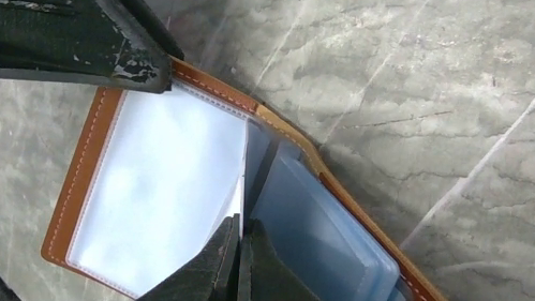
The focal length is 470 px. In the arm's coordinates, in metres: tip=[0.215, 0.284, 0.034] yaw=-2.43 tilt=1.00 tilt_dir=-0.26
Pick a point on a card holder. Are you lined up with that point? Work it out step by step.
Card holder: at (191, 156)
Where the gripper would land, going straight down: (291, 217)
Offset right in the image ≈ -0.034 m
Offset up in the image ≈ 0.022 m
Image right, in the arm's axes = (cos(yaw), sin(yaw)) = (cos(-2.43), sin(-2.43)) = (-0.757, -0.653)
Image up, in the arm's axes = (-sin(yaw), cos(yaw)) = (0.653, -0.757)
Move = offset right × image right + offset up × image up = -0.034 × (-0.757, -0.653) + 0.022 × (0.653, -0.757) = (0.040, 0.006) m
Target = tip + move = (0.215, 0.284) + (0.040, 0.006) = (0.255, 0.290) m
Distance to move = √(0.040² + 0.006²) = 0.040 m
Lined up (within 0.02 m)? 0.040 ≥ 0.02, so no
